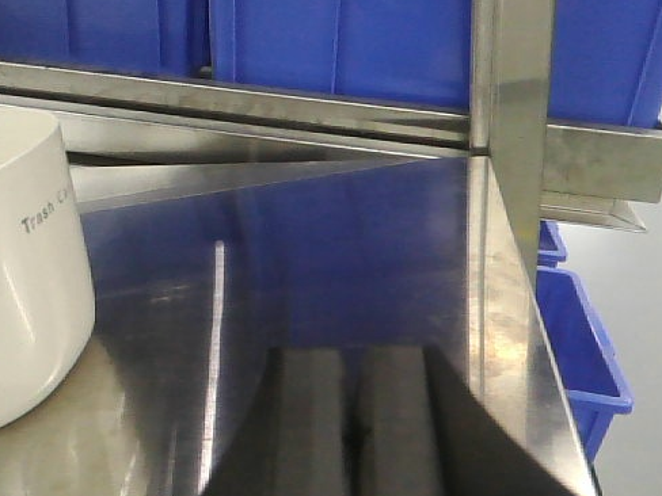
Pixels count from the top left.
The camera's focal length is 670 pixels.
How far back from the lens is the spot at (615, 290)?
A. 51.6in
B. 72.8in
B.
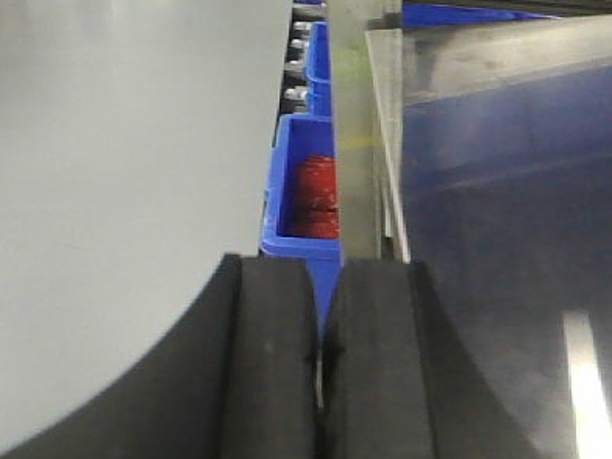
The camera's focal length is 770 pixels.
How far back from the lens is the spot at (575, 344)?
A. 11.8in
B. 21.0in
A.
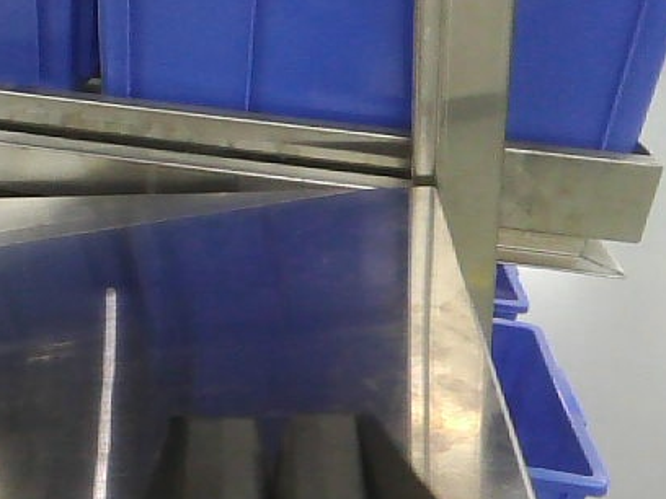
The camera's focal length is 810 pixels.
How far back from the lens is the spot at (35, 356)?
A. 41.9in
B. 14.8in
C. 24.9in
B.
